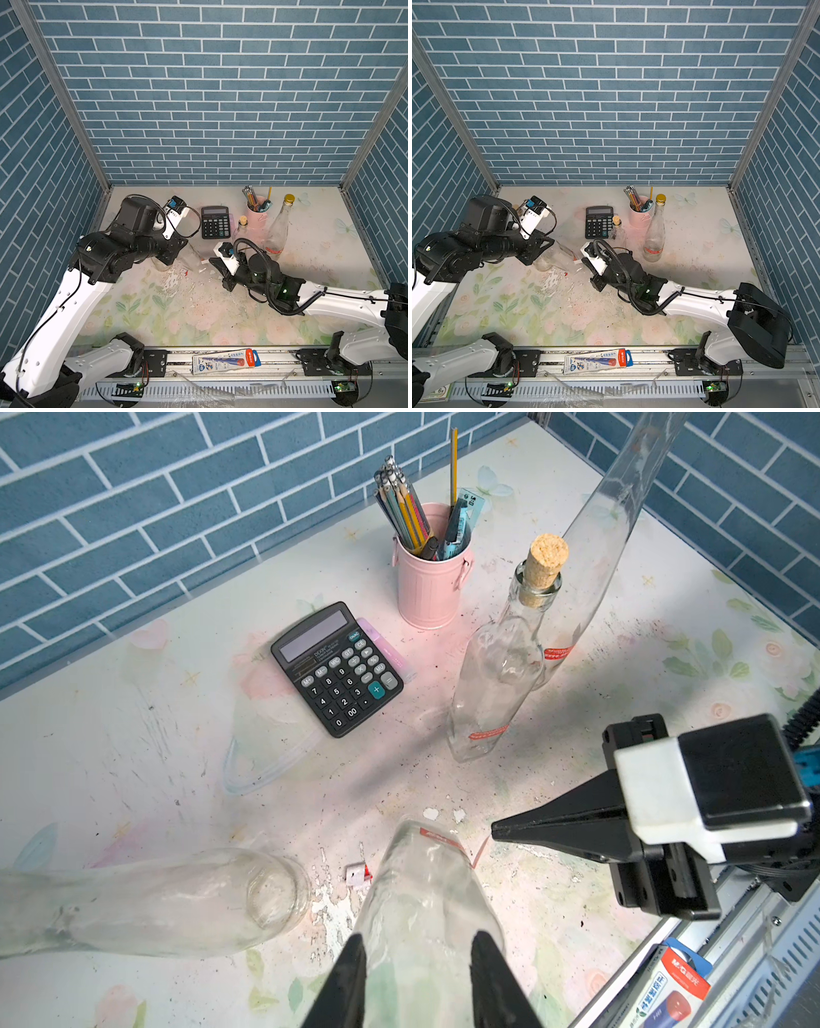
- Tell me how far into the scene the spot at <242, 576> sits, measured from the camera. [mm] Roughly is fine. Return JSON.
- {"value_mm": 556}
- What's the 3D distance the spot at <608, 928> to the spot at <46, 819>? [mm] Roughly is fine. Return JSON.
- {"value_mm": 668}
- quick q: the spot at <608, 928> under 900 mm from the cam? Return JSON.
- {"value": true}
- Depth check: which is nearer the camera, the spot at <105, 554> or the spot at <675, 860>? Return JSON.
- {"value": "spot at <675, 860>"}
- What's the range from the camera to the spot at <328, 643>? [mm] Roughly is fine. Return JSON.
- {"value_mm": 475}
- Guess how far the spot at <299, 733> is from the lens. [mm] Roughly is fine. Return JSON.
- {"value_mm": 457}
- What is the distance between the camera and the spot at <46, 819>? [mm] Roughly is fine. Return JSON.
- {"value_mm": 414}
